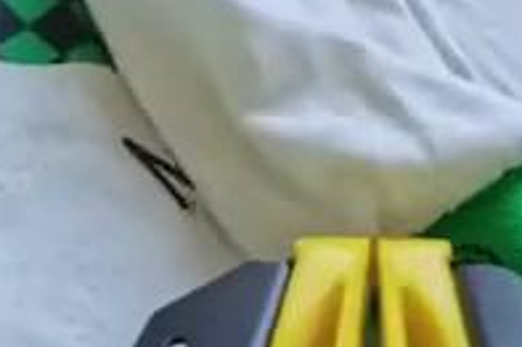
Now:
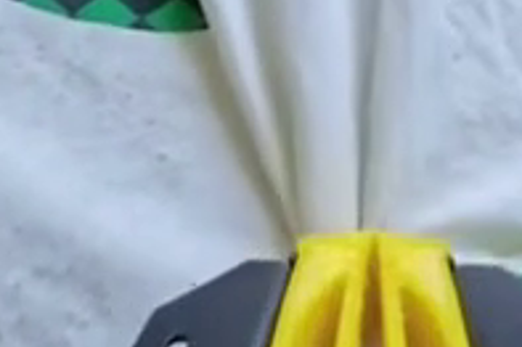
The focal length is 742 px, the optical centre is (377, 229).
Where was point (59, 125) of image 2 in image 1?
out of view
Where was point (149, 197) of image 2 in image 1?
out of view
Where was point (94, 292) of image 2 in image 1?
out of view
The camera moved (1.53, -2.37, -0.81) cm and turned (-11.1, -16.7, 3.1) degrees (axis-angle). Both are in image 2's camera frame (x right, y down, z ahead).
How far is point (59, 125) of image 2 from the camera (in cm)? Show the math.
Match in image 1: out of view, so can't triangulate
Estimated depth ≈ 20.1 cm
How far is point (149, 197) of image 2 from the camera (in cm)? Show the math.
Match in image 1: out of view, so can't triangulate
Estimated depth ≈ 20.3 cm
